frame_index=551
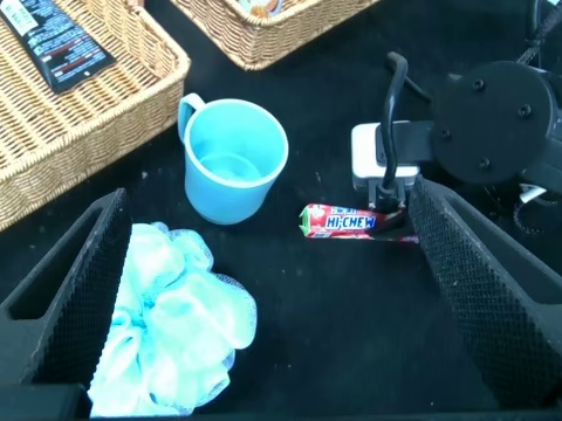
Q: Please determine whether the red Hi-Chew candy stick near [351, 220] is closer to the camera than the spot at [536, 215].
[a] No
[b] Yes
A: b
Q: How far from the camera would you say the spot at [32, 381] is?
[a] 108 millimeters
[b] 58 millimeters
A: b
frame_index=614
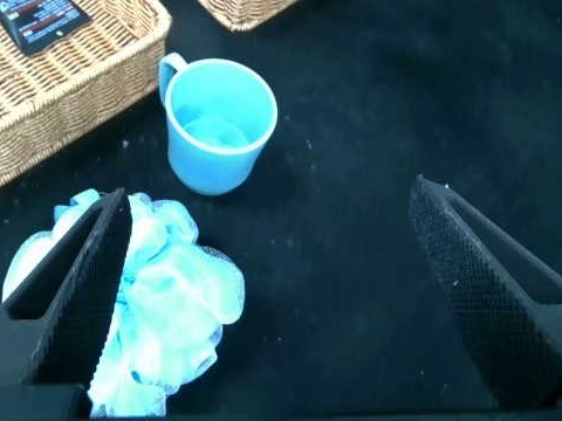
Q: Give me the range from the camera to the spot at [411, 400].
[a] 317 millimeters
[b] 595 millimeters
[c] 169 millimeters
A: a
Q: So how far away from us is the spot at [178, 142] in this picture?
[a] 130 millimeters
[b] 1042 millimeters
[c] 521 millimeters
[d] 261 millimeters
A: d
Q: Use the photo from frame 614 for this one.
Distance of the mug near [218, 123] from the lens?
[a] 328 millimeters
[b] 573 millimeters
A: a
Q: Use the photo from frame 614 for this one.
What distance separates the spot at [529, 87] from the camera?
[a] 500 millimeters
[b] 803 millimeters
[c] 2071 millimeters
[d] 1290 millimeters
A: a
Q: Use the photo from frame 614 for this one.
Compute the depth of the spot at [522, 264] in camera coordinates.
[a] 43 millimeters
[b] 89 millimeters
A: b
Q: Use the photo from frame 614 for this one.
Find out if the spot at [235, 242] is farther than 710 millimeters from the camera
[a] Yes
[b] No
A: b
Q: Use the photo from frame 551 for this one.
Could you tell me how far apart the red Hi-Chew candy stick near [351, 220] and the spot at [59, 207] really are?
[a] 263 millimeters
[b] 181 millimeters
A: a
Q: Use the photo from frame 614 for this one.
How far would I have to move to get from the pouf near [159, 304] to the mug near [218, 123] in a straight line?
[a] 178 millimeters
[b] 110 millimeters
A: a
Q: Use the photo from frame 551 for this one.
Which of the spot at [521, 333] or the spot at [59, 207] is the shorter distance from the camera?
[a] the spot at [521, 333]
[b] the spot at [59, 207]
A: a
